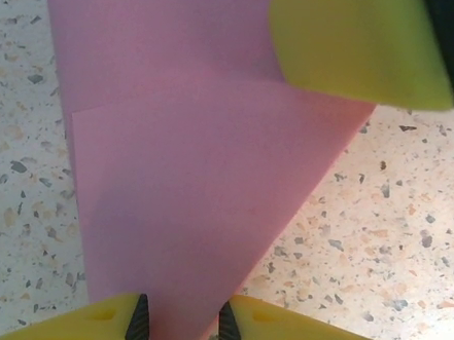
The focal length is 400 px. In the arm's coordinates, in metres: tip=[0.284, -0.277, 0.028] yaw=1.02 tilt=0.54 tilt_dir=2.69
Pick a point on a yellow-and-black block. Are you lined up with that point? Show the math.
Yellow-and-black block: at (389, 8)
Where the gripper would land: (185, 303)
Offset right in the image ≈ 0.025 m
Offset up in the image ≈ 0.048 m
Image right, in the arm's axes = (cos(yaw), sin(yaw)) = (cos(1.02), sin(1.02)) = (0.523, 0.852)
Image up, in the arm's axes = (-sin(yaw), cos(yaw)) = (-0.852, 0.523)
Move = offset right × image right + offset up × image up = 0.025 × (0.523, 0.852) + 0.048 × (-0.852, 0.523) = (-0.028, 0.046) m
Target = tip + move = (0.284, -0.277) + (-0.028, 0.046) = (0.256, -0.231) m
Distance to move = √((-0.028)² + 0.046²) = 0.054 m
Lined up (within 0.02 m)? 0.054 ≥ 0.02, so no
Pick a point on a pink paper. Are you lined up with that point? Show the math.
Pink paper: at (197, 152)
Where the gripper would land: (185, 303)
Offset right in the image ≈ 0.003 m
Offset up in the image ≈ 0.039 m
Image right, in the arm's axes = (cos(yaw), sin(yaw)) = (cos(1.02), sin(1.02)) = (0.523, 0.852)
Image up, in the arm's axes = (-sin(yaw), cos(yaw)) = (-0.852, 0.523)
Move = offset right × image right + offset up × image up = 0.003 × (0.523, 0.852) + 0.039 × (-0.852, 0.523) = (-0.032, 0.023) m
Target = tip + move = (0.284, -0.277) + (-0.032, 0.023) = (0.252, -0.254) m
Distance to move = √((-0.032)² + 0.023²) = 0.039 m
Lined up (within 0.02 m)? 0.039 ≥ 0.02, so no
